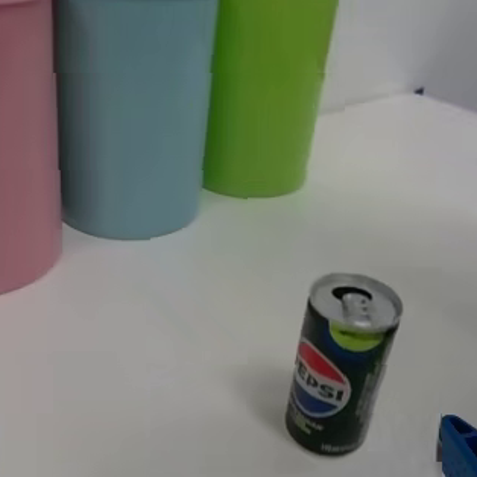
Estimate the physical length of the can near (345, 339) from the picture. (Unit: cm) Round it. Around 11 centimeters long.
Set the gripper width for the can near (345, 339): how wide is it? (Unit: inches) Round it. Around 2 inches, I'd say.
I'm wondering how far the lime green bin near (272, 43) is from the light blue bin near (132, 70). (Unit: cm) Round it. They're about 16 centimeters apart.
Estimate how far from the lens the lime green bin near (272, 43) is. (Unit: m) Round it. About 0.58 meters from the camera.
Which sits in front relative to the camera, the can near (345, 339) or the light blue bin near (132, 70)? The can is nearer the lens.
